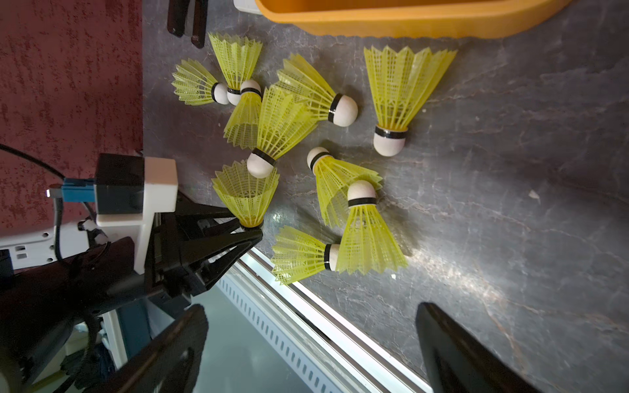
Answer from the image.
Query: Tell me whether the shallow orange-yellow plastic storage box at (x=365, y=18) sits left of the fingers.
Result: No
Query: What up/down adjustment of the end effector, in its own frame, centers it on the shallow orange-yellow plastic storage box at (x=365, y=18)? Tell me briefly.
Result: Move 0.119 meters up.
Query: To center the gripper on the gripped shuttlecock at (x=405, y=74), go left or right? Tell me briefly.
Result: The gripped shuttlecock at (x=405, y=74)? right.
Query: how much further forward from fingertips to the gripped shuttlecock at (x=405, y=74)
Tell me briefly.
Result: 0.105 meters from the fingertips.
